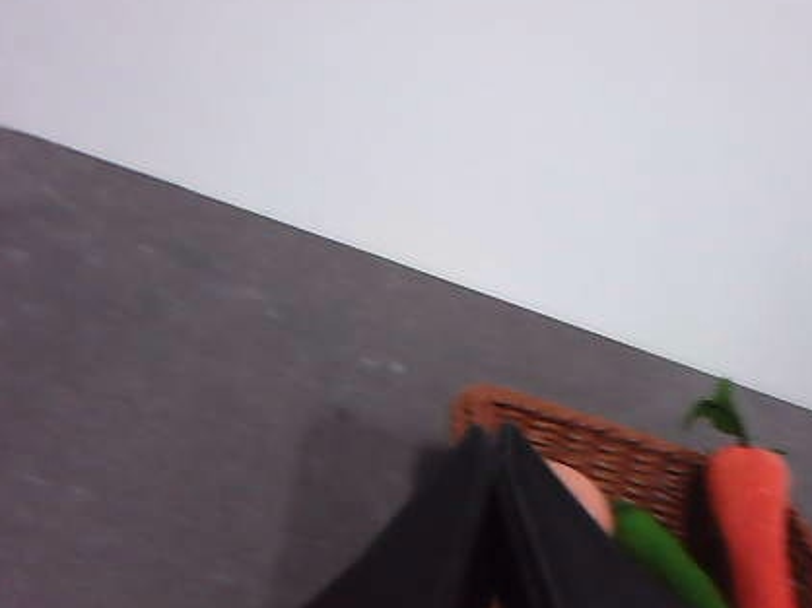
Suppose the picture is rotated 360 degrees. Which side of the gripper would the red-orange carrot at column 748, row 478 then be on, left or right?
A. left
B. right
B. right
Measuring x from the photo's centre, increasing to the left, is the wicker basket at column 649, row 471's horizontal error positive or negative?
A. negative
B. positive
A. negative
